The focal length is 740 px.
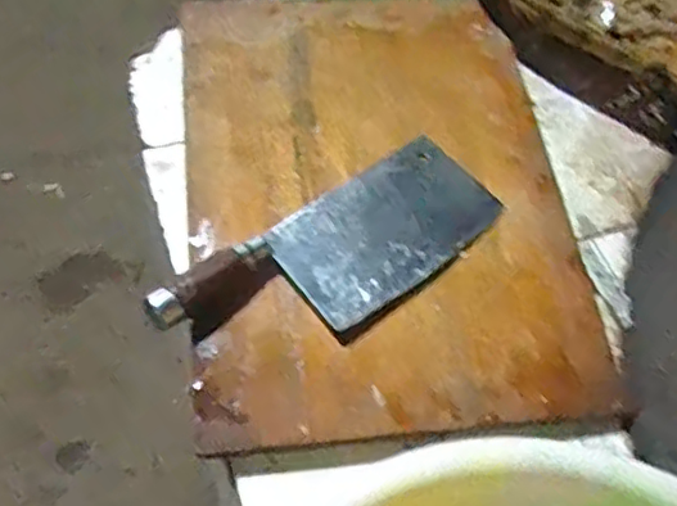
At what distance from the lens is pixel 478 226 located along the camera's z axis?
0.625 metres

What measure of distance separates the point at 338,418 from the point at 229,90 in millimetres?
310

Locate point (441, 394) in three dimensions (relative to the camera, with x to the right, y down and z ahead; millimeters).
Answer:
(76, 105, 550)

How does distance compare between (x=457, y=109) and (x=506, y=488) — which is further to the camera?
(x=457, y=109)

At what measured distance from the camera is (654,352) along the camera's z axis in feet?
1.854

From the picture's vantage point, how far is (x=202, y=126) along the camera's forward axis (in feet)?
2.106

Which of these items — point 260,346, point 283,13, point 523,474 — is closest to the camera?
point 523,474

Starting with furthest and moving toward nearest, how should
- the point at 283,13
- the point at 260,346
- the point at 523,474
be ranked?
the point at 283,13, the point at 260,346, the point at 523,474

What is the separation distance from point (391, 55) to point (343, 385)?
0.334 meters

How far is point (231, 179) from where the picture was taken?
0.619 m

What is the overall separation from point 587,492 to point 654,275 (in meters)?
0.253

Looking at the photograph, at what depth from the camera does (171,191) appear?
26.29 inches

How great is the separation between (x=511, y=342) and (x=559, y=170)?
18.2cm

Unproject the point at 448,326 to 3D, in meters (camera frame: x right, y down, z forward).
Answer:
(0.085, 0.057, 0.576)

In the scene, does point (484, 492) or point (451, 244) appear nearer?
point (484, 492)

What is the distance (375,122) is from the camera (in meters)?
0.670

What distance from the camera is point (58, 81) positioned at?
1506 millimetres

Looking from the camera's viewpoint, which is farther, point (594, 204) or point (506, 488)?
point (594, 204)

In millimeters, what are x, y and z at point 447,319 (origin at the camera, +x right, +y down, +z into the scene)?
(85, 51, 579)

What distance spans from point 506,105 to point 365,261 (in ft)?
0.729

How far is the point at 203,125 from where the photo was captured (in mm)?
642

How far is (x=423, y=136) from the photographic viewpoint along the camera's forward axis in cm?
65.5

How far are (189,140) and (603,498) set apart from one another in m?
0.419
